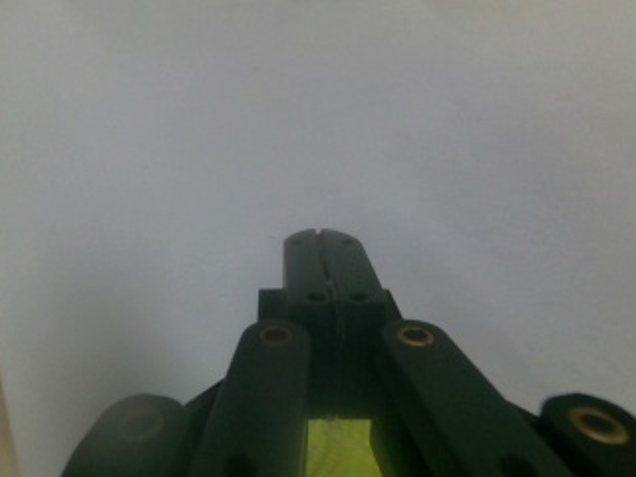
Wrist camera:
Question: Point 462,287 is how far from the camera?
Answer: about 14.6 cm

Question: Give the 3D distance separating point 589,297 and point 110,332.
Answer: about 15.7 cm

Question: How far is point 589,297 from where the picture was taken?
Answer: about 14.5 cm

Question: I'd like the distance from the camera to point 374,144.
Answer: about 16.8 cm

